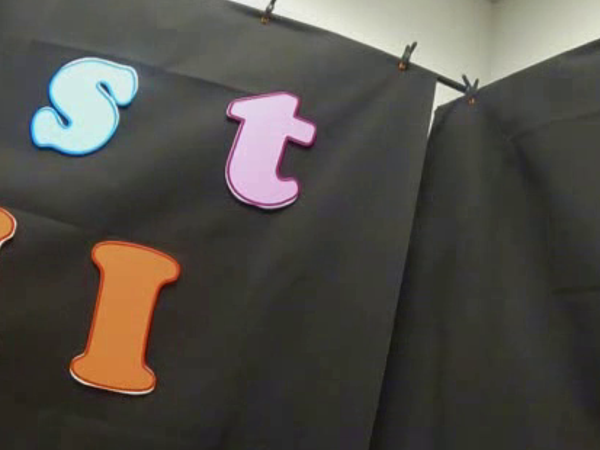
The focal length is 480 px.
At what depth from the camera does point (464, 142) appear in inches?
38.82

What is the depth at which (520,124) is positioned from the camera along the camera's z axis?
881 millimetres

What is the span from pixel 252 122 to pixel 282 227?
0.228 m

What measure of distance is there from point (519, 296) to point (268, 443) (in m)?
0.555

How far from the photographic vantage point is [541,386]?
627mm

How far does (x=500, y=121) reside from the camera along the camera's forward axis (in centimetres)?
93.4

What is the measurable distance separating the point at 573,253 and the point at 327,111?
1.784 ft

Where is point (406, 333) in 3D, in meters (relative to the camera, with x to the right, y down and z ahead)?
(0.211, 0.242, 0.915)

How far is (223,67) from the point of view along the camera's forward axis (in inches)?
34.08

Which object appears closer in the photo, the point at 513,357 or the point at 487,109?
the point at 513,357

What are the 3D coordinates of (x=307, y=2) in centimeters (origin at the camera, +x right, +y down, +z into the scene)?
(-1.0, -113.2, 192.6)

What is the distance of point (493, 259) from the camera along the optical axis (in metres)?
0.819

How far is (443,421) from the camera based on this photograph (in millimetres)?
760

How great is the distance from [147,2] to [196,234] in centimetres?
54.7

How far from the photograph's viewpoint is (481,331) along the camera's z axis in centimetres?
77.4

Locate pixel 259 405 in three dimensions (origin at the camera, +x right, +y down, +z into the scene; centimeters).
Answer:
(-8.3, 36.9, 81.9)

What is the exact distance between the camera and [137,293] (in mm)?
778

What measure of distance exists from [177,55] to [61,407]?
0.743 meters

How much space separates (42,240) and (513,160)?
88.1 cm
